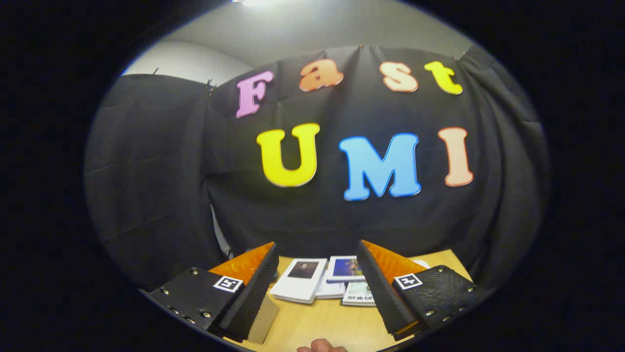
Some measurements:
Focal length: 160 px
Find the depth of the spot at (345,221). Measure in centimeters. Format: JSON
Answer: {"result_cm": 71.1}
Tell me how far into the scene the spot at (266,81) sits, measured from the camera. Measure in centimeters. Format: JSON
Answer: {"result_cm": 74.4}
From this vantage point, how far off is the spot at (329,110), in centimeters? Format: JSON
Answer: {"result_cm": 67.0}
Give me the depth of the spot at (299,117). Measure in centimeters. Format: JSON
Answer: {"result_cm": 71.8}
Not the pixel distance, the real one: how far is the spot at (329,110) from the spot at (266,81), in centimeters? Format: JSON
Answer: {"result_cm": 48.6}
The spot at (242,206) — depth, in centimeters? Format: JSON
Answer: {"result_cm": 87.1}
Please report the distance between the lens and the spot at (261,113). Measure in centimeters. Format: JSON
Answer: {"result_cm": 77.2}
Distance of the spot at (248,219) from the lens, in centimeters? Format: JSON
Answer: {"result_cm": 87.1}
